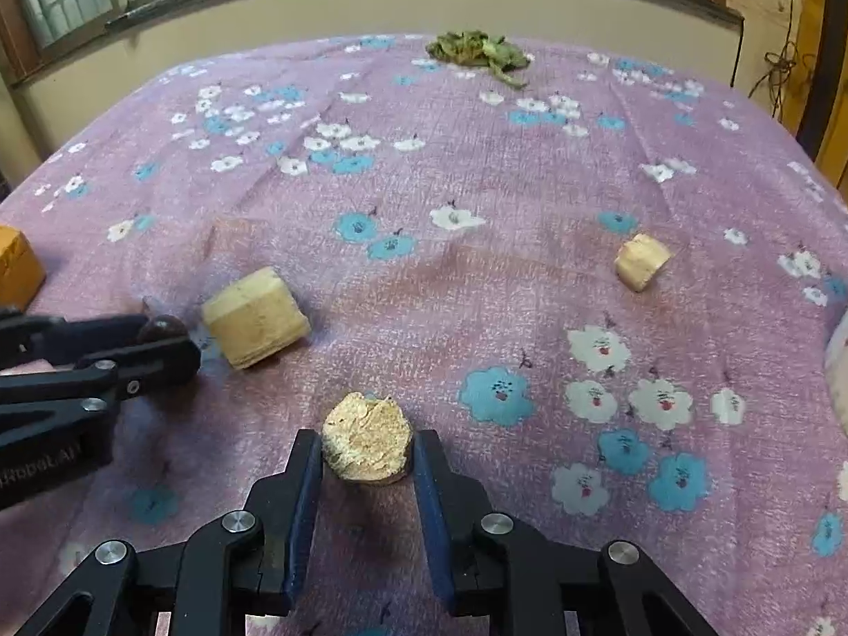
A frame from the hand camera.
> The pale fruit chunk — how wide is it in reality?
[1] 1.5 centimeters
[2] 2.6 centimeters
2
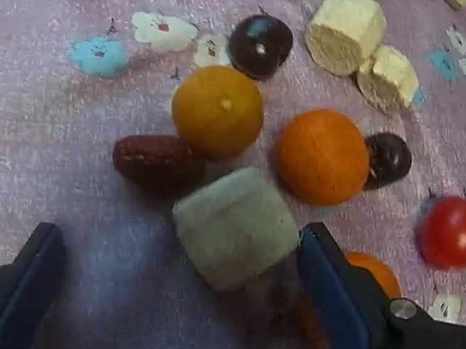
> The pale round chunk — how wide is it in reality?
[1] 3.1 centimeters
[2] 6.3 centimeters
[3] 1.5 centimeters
1
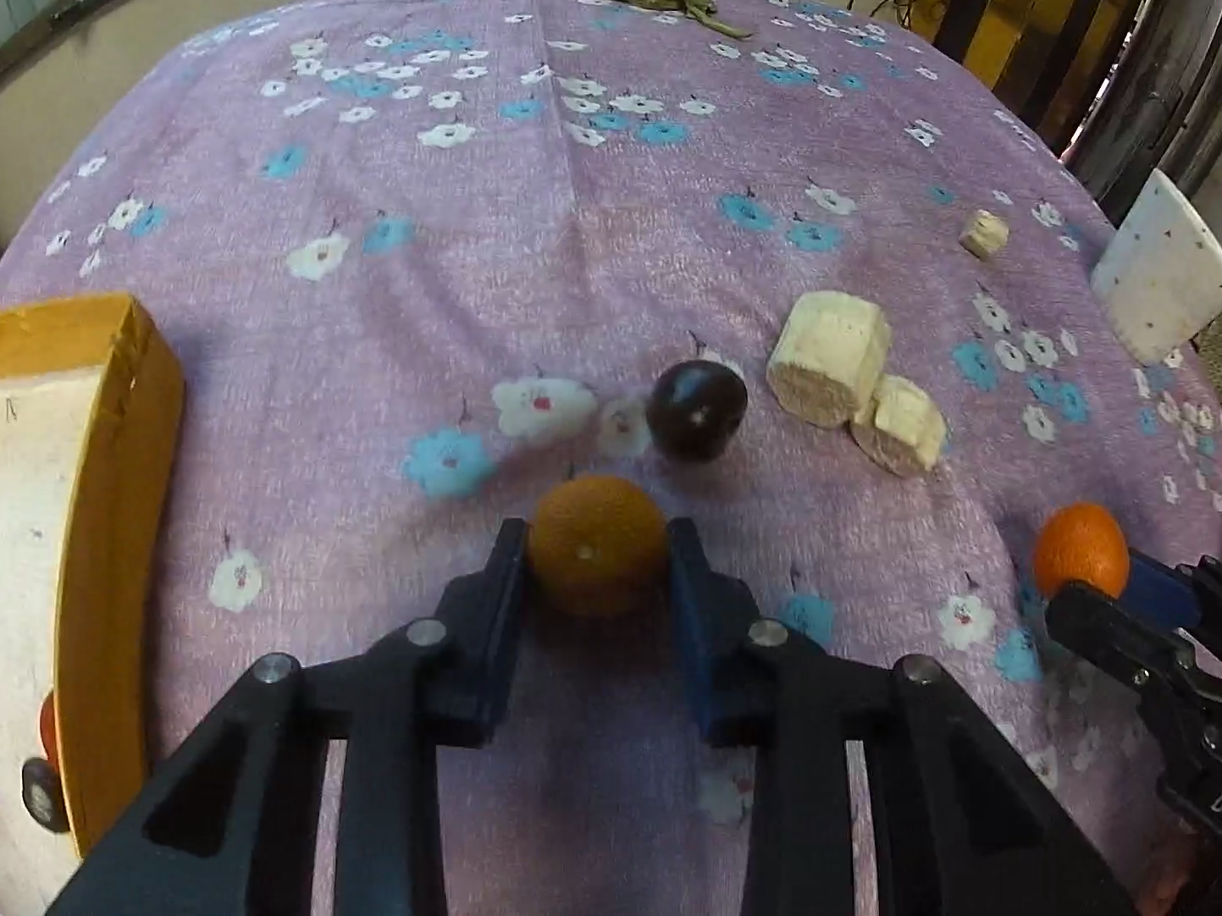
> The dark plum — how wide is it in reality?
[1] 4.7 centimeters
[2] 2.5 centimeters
2
